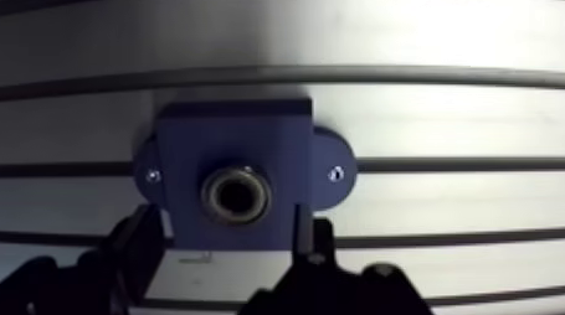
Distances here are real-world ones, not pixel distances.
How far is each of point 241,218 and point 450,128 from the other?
4.64 inches

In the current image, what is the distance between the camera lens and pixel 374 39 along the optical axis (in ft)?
0.732

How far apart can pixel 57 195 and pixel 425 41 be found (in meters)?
0.229

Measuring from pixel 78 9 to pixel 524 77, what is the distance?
23.9cm

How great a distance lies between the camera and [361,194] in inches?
10.20

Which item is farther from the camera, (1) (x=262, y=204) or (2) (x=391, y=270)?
(1) (x=262, y=204)

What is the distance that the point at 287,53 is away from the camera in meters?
0.229

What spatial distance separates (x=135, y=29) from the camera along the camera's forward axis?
0.227 meters

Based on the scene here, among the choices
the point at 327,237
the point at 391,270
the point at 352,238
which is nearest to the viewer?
the point at 391,270

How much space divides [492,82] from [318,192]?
4.32 inches

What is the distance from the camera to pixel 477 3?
0.695 ft

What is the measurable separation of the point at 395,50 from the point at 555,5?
3.58 inches

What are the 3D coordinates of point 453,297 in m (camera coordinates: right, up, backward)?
(0.114, -0.093, -0.294)

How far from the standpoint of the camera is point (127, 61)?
234 millimetres

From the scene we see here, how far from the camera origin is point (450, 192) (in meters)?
0.256

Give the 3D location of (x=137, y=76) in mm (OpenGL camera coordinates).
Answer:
(-78, 43, -244)

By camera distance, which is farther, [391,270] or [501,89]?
[501,89]

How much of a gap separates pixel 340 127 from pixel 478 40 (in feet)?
0.276

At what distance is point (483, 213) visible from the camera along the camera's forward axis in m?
0.260

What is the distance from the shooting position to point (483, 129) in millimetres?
239

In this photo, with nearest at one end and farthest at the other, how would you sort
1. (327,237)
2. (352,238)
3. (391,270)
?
1. (391,270)
2. (327,237)
3. (352,238)

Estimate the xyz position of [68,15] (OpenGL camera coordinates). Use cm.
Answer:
(-11.3, 7.5, -22.5)
